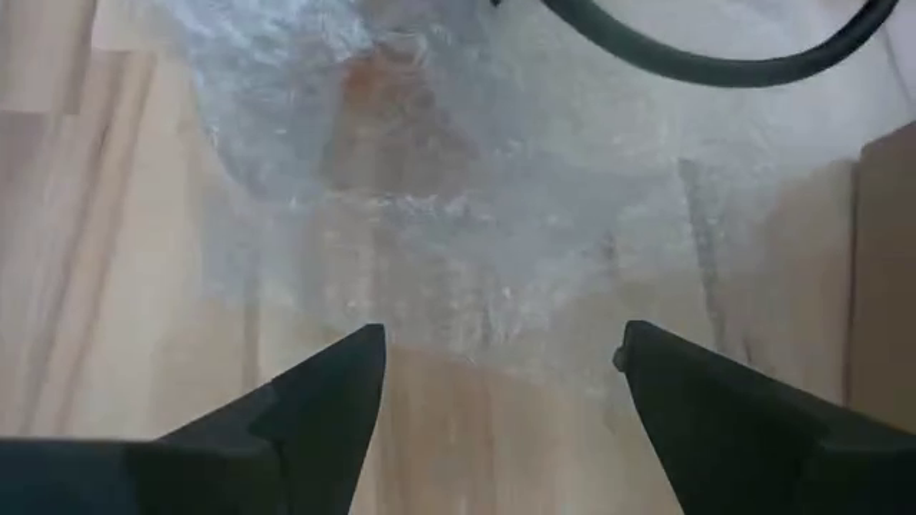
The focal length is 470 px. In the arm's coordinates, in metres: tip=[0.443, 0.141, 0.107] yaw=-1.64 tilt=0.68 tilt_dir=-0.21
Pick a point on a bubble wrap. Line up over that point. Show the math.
Bubble wrap: at (513, 193)
Going straight down, the gripper lands at: (452, 373)
Gap right in the picture ≈ 0.032 m
Gap up in the picture ≈ 0.090 m
Picture right, in the arm's axes = (cos(yaw), sin(yaw)) = (cos(-1.64), sin(-1.64)) = (-0.069, -0.998)
Picture up, in the arm's axes = (-sin(yaw), cos(yaw)) = (0.998, -0.069)
Move = gap right * picture right + gap up * picture up = 0.032 * (-0.069, -0.998) + 0.090 * (0.998, -0.069) = (0.088, -0.038) m
Target = tip + move = (0.443, 0.141) + (0.088, -0.038) = (0.531, 0.103) m
Distance to move = sqrt(0.088^2 + (-0.038)^2) = 0.096 m
Lined up already (within 0.02 m)? 0.096 >= 0.02, so no
